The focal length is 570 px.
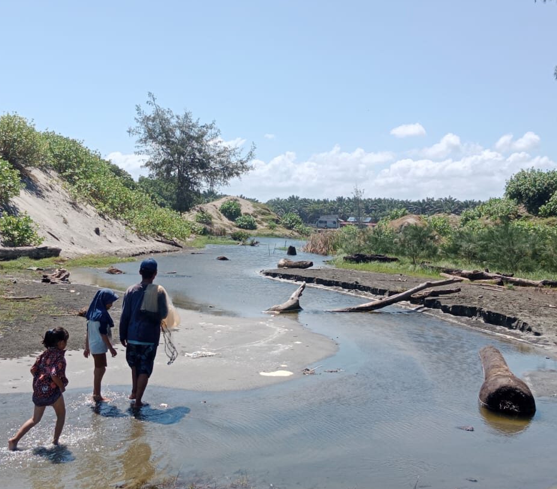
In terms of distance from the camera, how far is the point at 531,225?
3363cm

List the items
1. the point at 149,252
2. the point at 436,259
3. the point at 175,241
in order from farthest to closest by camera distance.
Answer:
1. the point at 175,241
2. the point at 149,252
3. the point at 436,259

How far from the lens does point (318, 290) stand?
22.7m

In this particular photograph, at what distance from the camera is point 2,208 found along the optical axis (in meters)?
27.5

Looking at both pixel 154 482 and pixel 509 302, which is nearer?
pixel 154 482

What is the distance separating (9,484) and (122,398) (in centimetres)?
257

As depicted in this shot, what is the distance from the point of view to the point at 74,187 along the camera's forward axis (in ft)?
130

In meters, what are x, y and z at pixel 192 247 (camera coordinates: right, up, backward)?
(-7.26, -0.23, -48.07)

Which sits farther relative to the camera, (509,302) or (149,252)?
(149,252)

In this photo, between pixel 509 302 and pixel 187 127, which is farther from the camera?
pixel 187 127

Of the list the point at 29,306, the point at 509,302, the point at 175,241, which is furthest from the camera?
the point at 175,241

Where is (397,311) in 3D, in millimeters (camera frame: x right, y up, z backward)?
(3748, -2101, -17941)

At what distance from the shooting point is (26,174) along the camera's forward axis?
35.3m

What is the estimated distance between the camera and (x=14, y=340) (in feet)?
30.5

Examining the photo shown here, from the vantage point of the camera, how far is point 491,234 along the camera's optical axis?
26025mm

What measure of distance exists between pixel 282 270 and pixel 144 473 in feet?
75.4

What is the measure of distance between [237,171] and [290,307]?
174 ft

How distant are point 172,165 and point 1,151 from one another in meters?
33.0

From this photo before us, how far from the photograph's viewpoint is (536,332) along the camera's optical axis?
1384cm

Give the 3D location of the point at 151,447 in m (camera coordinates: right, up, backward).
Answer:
(-1.35, -2.16, -6.00)

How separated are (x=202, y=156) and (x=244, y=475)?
63660mm

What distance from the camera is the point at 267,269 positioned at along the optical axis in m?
30.3

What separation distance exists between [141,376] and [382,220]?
46.4 m
